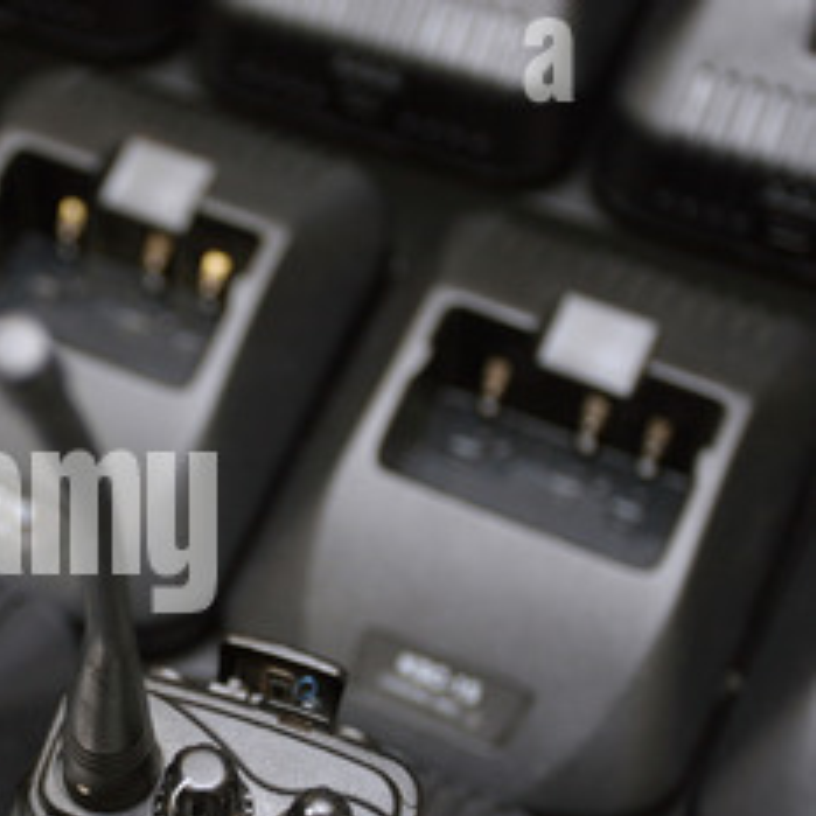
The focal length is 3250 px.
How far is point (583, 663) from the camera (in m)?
0.663
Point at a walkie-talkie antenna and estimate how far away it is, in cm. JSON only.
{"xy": [110, 614], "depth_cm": 51.0}
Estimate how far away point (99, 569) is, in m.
0.499
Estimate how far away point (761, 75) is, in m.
0.688
